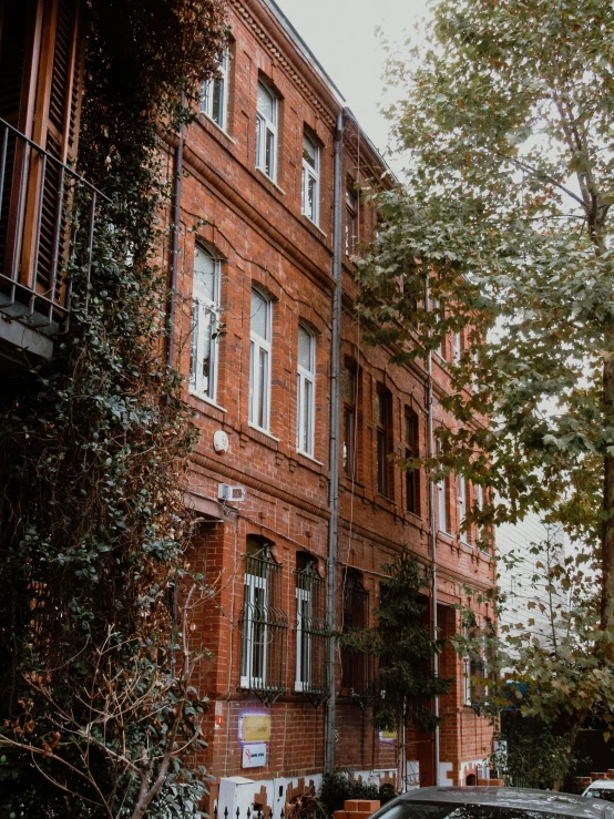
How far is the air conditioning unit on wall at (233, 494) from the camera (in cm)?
1274.6
